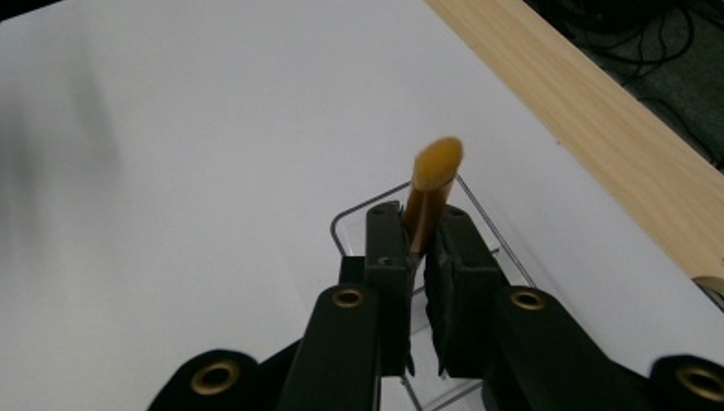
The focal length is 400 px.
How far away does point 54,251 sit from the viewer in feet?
0.98

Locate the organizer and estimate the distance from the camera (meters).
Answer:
[339,225], 0.174 meters

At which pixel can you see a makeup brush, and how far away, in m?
(435, 172), 0.082 m

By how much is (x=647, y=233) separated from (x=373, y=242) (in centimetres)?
28.5

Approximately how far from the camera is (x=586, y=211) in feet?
0.90

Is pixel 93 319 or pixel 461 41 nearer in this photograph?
pixel 93 319

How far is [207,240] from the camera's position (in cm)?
29.0

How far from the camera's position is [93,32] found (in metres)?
0.41

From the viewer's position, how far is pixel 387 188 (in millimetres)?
294

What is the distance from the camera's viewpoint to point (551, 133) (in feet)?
1.00

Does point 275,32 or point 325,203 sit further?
point 275,32

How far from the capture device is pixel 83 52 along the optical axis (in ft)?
1.29

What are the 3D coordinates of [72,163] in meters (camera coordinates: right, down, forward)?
(-0.239, -0.035, 0.336)

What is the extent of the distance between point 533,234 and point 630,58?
1.40m

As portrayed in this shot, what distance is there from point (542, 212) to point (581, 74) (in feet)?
0.54

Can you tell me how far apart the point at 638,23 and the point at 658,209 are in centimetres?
143.1

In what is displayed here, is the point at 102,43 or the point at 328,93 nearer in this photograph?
the point at 328,93

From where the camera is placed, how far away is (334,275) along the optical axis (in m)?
0.27

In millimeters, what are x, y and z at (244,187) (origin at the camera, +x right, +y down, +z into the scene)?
(-89, -14, 307)
